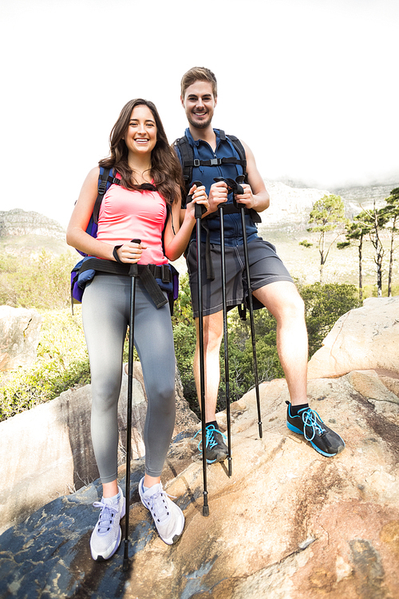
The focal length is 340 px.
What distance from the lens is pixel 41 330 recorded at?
1069 cm

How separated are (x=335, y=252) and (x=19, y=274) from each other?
5957cm

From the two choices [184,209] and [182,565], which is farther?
[184,209]

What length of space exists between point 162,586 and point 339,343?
3635mm

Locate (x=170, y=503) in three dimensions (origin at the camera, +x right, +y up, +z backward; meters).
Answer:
(-0.20, -1.41, -2.35)

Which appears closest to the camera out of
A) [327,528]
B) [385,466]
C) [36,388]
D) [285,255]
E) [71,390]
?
[327,528]

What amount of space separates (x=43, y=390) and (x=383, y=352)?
5859 millimetres

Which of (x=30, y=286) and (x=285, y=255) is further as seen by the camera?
(x=285, y=255)

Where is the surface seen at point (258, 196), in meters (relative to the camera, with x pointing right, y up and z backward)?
(0.53, 0.91, -3.00)

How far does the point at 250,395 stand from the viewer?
484 cm

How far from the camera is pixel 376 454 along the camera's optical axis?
2.40 meters

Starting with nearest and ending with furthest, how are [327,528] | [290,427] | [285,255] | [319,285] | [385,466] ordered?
[327,528] < [385,466] < [290,427] < [319,285] < [285,255]

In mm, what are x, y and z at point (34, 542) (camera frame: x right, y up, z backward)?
(-1127, -1662, -2312)

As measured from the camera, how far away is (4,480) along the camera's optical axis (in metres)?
4.25

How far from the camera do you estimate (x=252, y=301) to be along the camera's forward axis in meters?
2.90

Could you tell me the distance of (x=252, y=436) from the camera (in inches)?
115

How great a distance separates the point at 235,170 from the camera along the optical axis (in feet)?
10.0

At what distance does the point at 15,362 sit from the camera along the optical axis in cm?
898

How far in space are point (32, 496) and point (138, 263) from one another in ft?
11.6

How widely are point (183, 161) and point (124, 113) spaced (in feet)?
2.03

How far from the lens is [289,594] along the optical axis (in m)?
1.60

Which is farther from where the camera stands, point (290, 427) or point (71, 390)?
point (71, 390)

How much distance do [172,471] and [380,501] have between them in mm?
1804
